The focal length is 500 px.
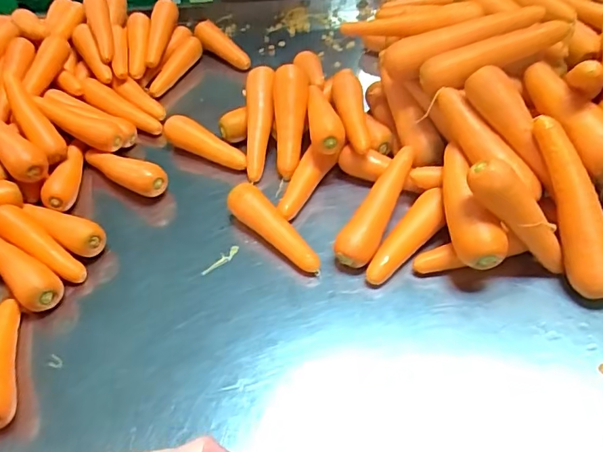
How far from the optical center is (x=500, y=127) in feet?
2.004

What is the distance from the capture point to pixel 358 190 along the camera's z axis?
0.704m

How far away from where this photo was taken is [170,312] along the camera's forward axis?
57.6 centimetres

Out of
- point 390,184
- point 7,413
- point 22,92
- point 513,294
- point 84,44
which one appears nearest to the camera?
point 7,413

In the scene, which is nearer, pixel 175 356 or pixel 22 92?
pixel 175 356

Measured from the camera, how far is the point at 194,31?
3.632ft

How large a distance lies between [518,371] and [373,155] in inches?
13.17

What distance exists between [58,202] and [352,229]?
43.2 cm

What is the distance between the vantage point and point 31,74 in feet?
2.966

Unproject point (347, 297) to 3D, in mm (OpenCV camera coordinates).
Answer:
(53, 83, 583)

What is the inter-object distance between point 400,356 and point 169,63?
31.10 inches

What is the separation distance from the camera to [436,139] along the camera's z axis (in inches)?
27.40

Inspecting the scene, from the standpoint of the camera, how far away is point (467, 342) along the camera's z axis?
0.531 m

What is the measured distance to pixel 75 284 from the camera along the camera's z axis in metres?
0.626

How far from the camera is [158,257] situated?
2.169 feet

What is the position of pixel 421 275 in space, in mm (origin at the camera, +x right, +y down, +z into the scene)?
(143, 59, 603)

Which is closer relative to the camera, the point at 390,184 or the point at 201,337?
the point at 201,337

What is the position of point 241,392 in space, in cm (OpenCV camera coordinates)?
(-6.1, 16.7, 50.0)

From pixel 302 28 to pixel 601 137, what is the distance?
0.781 meters

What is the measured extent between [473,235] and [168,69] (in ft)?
2.431

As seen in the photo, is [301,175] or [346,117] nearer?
[301,175]

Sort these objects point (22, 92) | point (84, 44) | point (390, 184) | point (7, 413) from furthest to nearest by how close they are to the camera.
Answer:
point (84, 44)
point (22, 92)
point (390, 184)
point (7, 413)

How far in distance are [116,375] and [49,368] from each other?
0.083m
